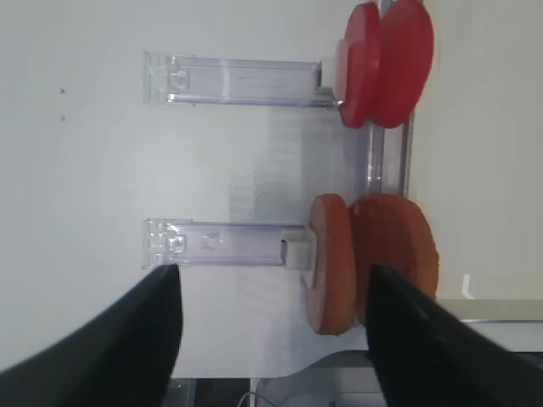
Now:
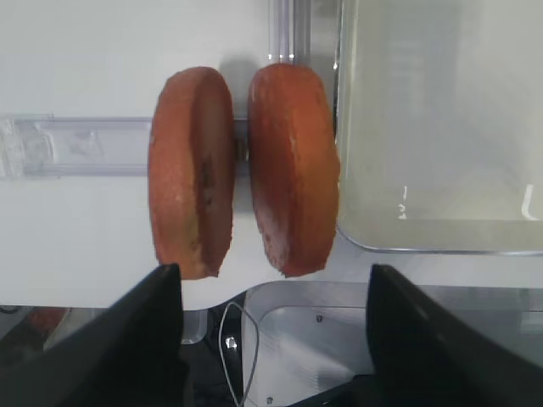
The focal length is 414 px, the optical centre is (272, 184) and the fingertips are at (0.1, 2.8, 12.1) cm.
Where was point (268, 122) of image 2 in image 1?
[380, 229]
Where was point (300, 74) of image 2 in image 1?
[405, 201]
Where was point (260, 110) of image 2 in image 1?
[367, 222]
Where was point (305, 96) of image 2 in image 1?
[415, 215]
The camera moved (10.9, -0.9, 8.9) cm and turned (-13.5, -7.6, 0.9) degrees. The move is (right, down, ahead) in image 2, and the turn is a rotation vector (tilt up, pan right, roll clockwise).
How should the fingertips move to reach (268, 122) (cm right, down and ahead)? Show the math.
Same point in image 1: (380, 229)
Lens distortion: small
Without the rotation = (380, 229) rotated by (13.5, 7.6, -0.9) degrees = (442, 128)
Parallax in x = 442 - 268 = 174 px
Pixels from centre = 442 - 272 = 170 px
Depth = (focal length * move right - pixels from centre * move ahead) / parallax = (414 * 10.9 - 170 * 8.9) / 174 = (4512.6 - 1513) / 174 = 2999.6 / 174 = 17.2 cm
Right of the camera = (x - centre x) * depth / focal length = (268 - 272) * 17.2 / 414 = -0.2 cm
Down from the camera = (y - centre y) * depth / focal length = (122 - 184) * 17.2 / 414 = -2.6 cm
Offset = (right, down, depth) - fingertips = (-0.2, -2.6, 17.2) - (0.1, 2.8, 12.1) = (-0.3, -5.4, 5.1) cm
If I closed now, would that point be between the fingertips? no
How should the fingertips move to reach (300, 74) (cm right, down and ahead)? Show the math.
Same point in image 1: (405, 201)
Lens distortion: small
Without the rotation = (405, 201) rotated by (13.5, 7.6, -0.9) degrees = (472, 98)
Parallax in x = 472 - 300 = 172 px
Pixels from centre = 472 - 272 = 200 px
Depth = (focal length * move right - pixels from centre * move ahead) / parallax = (414 * 10.9 - 200 * 8.9) / 172 = (4512.6 - 1780) / 172 = 2732.6 / 172 = 15.9 cm
Right of the camera = (x - centre x) * depth / focal length = (300 - 272) * 15.9 / 414 = 1.1 cm
Down from the camera = (y - centre y) * depth / focal length = (74 - 184) * 15.9 / 414 = -4.2 cm
Offset = (right, down, depth) - fingertips = (1.1, -4.2, 15.9) - (0.1, 2.8, 12.1) = (1.0, -7.0, 3.8) cm
If I closed now, would that point be between the fingertips? no
